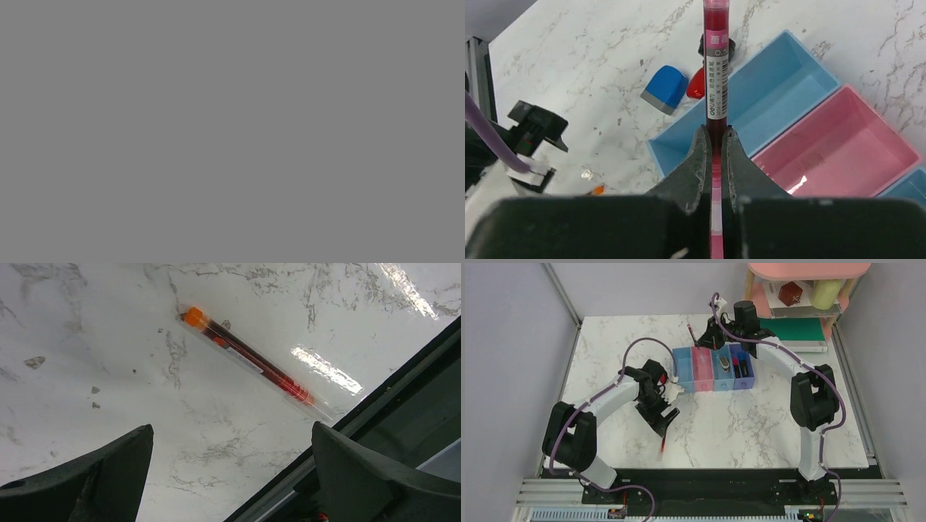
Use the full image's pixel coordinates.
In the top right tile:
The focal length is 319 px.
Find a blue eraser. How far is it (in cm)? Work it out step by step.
Position in the image: (664, 89)
Edges: (654, 107), (678, 71)
Apparent span = sqrt((678 - 654)^2 + (107 - 71)^2) = 43 px
True span: about 5.2 cm
Depth = focal length * true span / apparent span = 319 * 5.2 / 43 = 38.6 cm
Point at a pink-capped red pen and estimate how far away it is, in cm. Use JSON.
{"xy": [717, 60], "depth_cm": 11.7}
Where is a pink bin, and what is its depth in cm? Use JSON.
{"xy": [839, 150], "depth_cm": 29.4}
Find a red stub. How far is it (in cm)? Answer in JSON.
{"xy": [697, 84], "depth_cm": 35.1}
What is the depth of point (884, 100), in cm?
29.6
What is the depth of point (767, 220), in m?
0.03
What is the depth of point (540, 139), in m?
0.28
